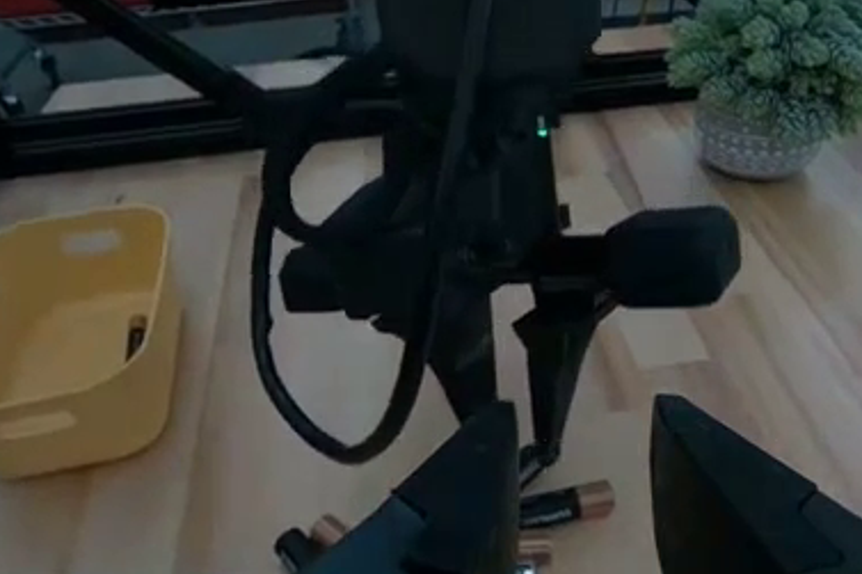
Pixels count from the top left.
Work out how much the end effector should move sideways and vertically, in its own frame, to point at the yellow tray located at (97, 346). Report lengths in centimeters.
24.0 cm left; 11.5 cm down
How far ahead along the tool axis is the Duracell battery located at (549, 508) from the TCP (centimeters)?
approx. 17.7 cm
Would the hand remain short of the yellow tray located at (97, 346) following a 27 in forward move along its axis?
no
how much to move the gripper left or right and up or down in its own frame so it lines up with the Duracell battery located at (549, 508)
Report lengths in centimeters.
1.1 cm right; 14.1 cm down
